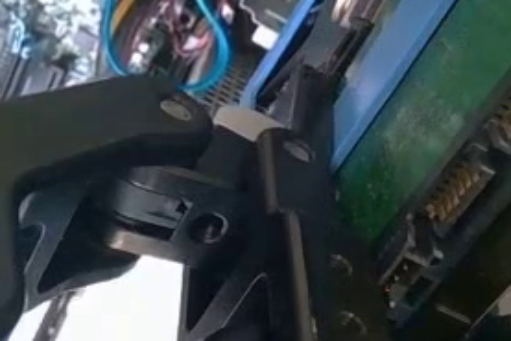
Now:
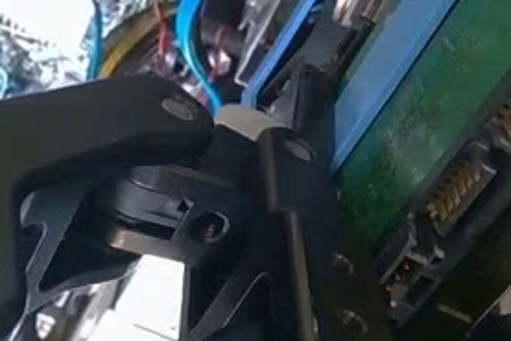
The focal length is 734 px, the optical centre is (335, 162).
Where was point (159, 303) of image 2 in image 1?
hidden
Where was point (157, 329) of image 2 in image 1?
hidden
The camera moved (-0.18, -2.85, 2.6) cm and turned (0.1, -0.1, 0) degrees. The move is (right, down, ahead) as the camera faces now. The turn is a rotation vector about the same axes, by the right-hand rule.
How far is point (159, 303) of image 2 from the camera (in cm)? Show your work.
Same point in image 1: hidden, so can't triangulate
Depth ≈ 26.9 cm
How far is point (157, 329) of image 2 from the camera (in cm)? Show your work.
Same point in image 1: hidden, so can't triangulate
Depth ≈ 27.5 cm
